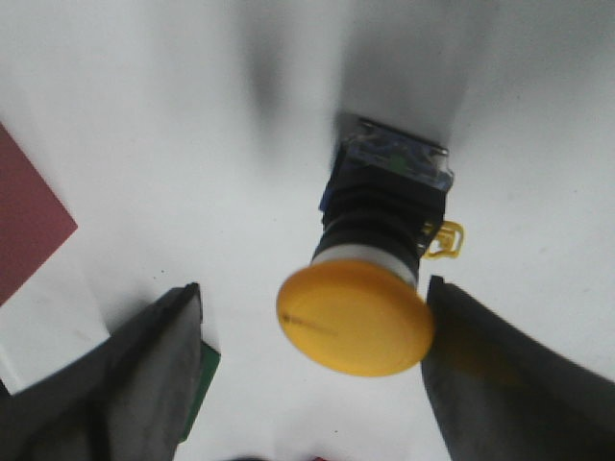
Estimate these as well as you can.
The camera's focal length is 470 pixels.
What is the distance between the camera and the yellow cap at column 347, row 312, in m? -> around 0.11m
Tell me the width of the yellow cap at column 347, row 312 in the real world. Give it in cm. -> around 4cm
